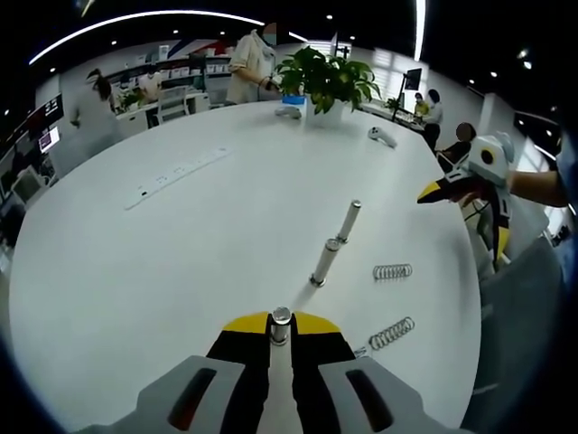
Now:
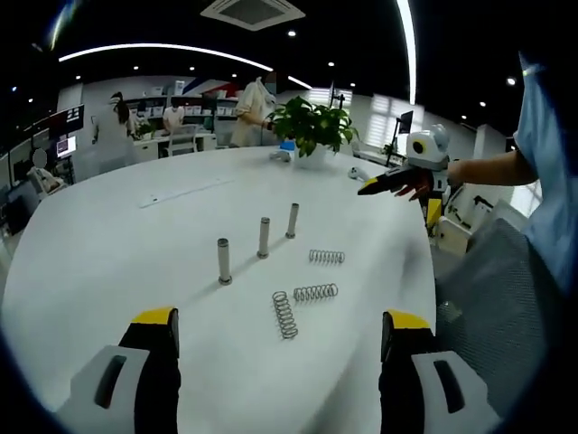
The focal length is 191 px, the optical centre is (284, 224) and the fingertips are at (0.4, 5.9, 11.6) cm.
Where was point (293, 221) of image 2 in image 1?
[350, 223]
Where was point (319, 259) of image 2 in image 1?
[385, 276]
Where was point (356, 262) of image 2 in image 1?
[422, 273]
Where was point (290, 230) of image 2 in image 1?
[343, 232]
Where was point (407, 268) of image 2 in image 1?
[462, 274]
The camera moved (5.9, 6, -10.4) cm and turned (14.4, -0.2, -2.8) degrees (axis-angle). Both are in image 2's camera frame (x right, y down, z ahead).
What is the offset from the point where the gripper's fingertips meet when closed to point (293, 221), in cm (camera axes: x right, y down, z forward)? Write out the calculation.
Same point in image 1: (350, 223)
Lens distortion: small
Without the rotation = (350, 223) rotated by (-14.4, 0.2, 2.8) degrees = (352, 275)
Disparity in x = 352 - 293 = 59 px
Pixels from centre = 352 - 284 = 68 px
Depth = (focal length * move right - pixels from centre * move ahead) / disparity = (191 * 5.9 - 68 * (-10.4)) / 59 = (1126.9 - (-707.2)) / 59 = 1834.1 / 59 = 31.1 cm
Right of the camera: about 1.6 cm
Down from the camera: about -0.6 cm
Offset = (right, down, depth) - fingertips = (1.6, -0.6, 31.1) - (0.4, 5.9, 11.6) = (1.2, -6.5, 19.5) cm
Would closing now pinch that exact spot? no
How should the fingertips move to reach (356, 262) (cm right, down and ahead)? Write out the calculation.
Same point in image 1: (422, 273)
Lens distortion: too large to triangulate
Depth by eye: about 27.9 cm
Right of the camera: about 11.2 cm
Down from the camera: about 5.9 cm
Offset = (right, down, depth) - fingertips = (11.2, 5.9, 27.9) - (0.4, 5.9, 11.6) = (10.8, 0.0, 16.3) cm
Would closing now pinch that exact spot? no
